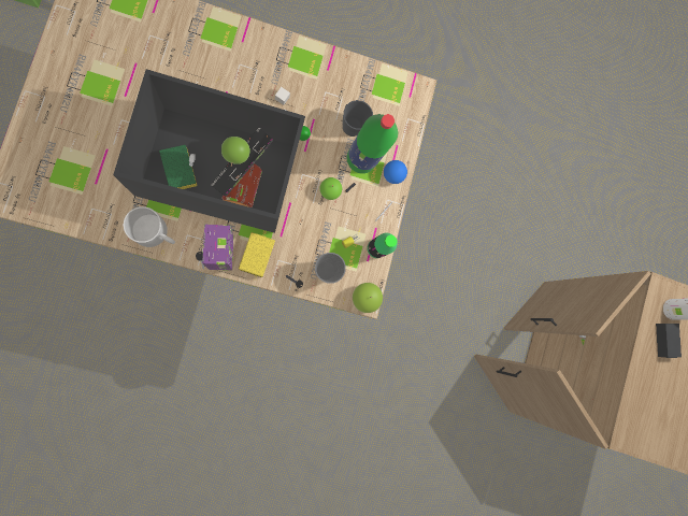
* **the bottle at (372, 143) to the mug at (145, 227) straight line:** 2.1 feet
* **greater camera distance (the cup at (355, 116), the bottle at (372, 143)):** the cup
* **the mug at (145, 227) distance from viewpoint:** 4.7 feet
